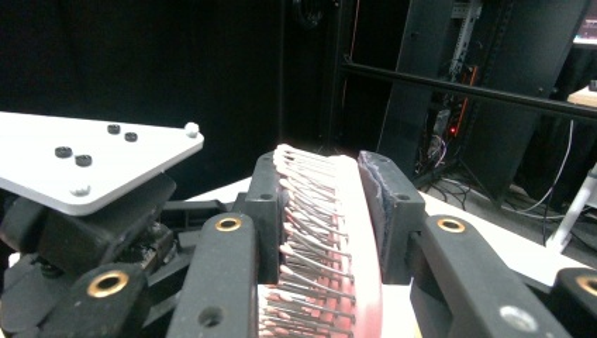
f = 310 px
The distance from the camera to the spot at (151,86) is 41.8 inches.
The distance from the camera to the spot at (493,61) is 65.8 inches.
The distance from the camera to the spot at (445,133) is 74.7 inches.
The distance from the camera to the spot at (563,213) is 56.0 inches.
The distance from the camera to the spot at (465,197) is 69.6 inches.
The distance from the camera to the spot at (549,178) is 56.0 inches.
